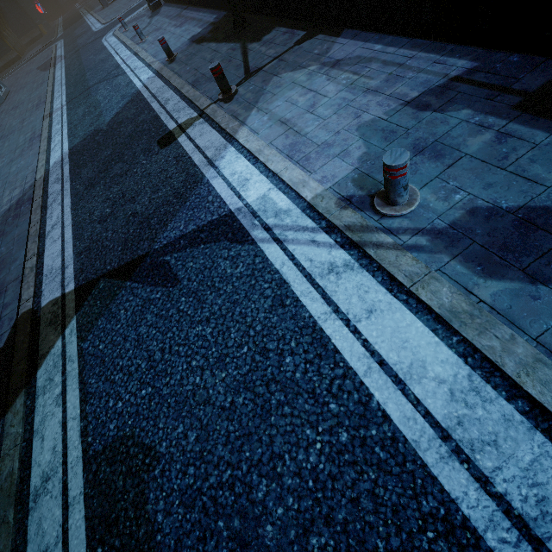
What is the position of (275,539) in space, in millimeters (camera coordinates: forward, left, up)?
(1959, 3, -1870)

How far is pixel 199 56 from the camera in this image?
820cm

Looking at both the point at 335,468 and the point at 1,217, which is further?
the point at 1,217

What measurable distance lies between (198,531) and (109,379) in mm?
1911

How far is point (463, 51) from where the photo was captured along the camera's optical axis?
3930 millimetres

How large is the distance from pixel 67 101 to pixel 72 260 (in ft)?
36.0

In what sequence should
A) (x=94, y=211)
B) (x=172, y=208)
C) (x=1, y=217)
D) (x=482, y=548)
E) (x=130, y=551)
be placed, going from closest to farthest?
(x=482, y=548)
(x=130, y=551)
(x=172, y=208)
(x=94, y=211)
(x=1, y=217)

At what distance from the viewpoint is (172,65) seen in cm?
870

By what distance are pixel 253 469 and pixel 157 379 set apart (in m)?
1.41

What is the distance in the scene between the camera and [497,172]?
9.12 ft

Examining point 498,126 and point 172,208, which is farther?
point 172,208

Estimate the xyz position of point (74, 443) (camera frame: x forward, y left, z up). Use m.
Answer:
(2.96, 2.16, -1.80)

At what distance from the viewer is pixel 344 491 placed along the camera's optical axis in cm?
196

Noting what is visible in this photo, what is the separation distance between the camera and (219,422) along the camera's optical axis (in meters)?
2.52

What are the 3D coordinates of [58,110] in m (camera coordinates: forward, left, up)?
(11.34, 8.95, 6.79)

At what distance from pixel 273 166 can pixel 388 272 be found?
8.06 ft

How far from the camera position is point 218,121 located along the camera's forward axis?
219 inches

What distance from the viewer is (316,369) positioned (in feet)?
8.02

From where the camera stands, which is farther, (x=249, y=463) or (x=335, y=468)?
(x=249, y=463)

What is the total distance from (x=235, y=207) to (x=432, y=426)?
3.37 meters

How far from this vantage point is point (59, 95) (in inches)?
509

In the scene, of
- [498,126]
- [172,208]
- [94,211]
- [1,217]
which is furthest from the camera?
[1,217]

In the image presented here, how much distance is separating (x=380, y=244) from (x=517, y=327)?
50.1 inches
